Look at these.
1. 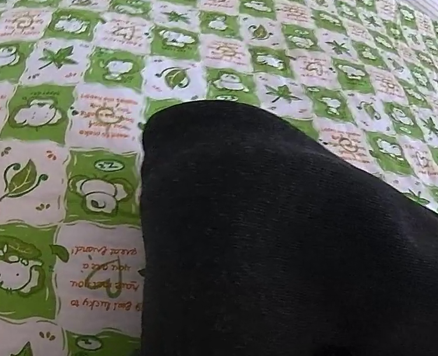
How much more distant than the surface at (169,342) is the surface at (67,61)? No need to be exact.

125 mm.

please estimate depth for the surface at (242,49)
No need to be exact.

289 mm.

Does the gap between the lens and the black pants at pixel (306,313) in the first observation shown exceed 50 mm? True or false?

True.

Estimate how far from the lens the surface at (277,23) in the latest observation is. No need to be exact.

331 mm.

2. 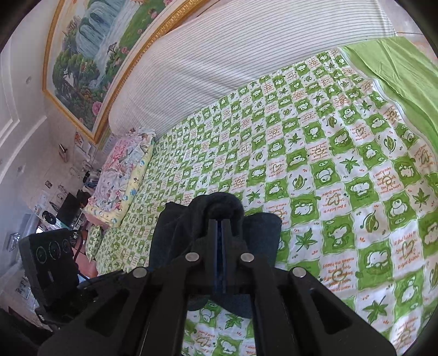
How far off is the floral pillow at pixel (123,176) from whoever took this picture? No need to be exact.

670 mm.

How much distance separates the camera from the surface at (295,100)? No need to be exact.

328 mm.

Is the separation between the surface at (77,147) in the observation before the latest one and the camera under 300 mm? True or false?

True.

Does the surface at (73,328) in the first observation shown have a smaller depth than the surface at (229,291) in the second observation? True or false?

False.

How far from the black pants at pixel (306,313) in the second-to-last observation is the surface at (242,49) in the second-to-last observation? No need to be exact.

243 mm.

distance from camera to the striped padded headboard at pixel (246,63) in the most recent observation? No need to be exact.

437 mm.

